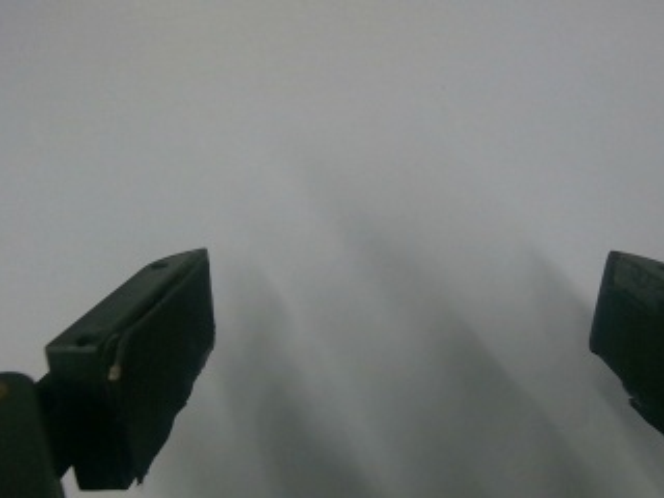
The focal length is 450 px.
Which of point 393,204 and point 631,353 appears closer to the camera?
point 631,353

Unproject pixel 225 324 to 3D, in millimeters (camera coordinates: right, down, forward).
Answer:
(-30, 22, 131)

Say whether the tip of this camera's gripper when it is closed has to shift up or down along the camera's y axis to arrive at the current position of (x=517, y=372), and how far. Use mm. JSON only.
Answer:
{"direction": "down", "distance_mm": 28}

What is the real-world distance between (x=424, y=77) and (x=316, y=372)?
12.1 centimetres

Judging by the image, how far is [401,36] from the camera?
188mm

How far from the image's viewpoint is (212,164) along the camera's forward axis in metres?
0.16

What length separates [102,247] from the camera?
14.4cm

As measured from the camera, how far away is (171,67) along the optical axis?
7.18 inches

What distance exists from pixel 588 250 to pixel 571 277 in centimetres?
1.2

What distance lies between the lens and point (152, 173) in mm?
157

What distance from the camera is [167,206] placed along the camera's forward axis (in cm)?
15.1

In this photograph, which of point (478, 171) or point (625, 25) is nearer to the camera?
point (478, 171)

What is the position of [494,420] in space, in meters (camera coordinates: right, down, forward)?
(0.043, 0.045, 0.115)

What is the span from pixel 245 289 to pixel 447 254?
0.204 ft

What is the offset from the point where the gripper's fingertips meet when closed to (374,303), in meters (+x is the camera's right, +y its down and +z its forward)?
(-0.002, 0.010, 0.020)

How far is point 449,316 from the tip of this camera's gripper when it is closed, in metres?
0.03

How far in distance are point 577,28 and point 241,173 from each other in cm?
15.8

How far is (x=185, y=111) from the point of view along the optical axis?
171 mm

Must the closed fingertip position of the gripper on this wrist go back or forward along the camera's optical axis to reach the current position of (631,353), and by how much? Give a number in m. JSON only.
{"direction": "back", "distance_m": 0.032}

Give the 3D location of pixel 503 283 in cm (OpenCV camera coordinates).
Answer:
(5.2, 1.0, 13.4)

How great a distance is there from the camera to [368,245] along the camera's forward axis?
141 mm

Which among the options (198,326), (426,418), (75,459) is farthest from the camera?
(426,418)

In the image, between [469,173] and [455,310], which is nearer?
[455,310]

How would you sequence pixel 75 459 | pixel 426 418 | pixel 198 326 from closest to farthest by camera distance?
pixel 75 459 < pixel 198 326 < pixel 426 418

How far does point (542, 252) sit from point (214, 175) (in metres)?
0.11

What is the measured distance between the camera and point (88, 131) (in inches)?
6.59

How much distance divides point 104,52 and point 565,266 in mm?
192
